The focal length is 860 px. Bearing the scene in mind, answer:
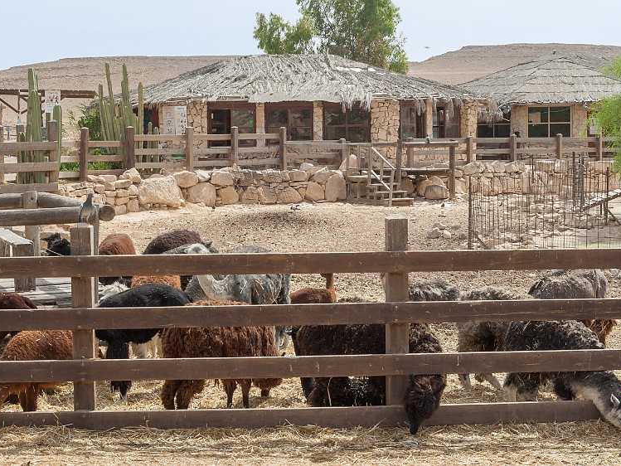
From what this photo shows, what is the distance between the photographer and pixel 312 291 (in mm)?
8360

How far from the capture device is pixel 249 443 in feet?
16.8

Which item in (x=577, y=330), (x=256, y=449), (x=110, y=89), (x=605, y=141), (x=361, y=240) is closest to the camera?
(x=256, y=449)

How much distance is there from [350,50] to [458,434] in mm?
47683

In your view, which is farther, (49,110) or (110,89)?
(110,89)

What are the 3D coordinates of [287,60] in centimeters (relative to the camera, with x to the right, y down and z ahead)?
(-90, -666, 3337)

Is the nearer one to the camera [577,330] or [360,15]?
[577,330]

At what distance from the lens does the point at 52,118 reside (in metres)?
22.6

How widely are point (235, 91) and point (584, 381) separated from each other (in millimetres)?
25222

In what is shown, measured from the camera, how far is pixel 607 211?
18590 millimetres

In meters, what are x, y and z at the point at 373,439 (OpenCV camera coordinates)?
(0.38, 1.24, 5.16)

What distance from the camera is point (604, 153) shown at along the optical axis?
109ft

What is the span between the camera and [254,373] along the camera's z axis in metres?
5.24

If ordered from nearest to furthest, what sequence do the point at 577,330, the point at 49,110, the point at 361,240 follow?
the point at 577,330 → the point at 361,240 → the point at 49,110

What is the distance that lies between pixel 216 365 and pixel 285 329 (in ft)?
9.50

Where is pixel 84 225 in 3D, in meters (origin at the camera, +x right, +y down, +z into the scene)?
(-1.40, -0.05, 5.34)

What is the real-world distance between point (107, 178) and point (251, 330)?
15.9 metres

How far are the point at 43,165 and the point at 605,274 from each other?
11.4 metres

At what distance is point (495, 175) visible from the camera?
87.3 feet

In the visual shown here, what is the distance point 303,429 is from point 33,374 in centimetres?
168

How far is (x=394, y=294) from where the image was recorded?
17.4 feet

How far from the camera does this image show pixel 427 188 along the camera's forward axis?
2492 cm

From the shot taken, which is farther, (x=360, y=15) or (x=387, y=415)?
(x=360, y=15)
